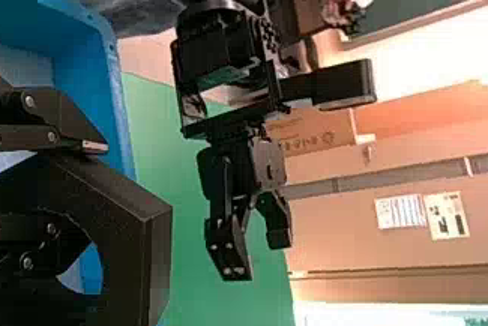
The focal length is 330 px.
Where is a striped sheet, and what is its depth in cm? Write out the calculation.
Position in the image: (400, 212)
Edge pixels: (398, 195), (402, 227)
Apparent size = √((402 − 398)² + (227 − 195)²) = 32 px
True size ≈ 20.9 cm
Depth = focal length × true size / apparent size = 330 × 20.9 / 32 = 215.5 cm
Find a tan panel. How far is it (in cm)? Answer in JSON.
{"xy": [338, 226], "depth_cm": 232.2}
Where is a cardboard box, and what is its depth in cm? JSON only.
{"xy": [316, 132], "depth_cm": 243.4}
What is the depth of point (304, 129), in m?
2.475
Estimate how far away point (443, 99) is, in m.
2.153
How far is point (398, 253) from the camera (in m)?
2.130
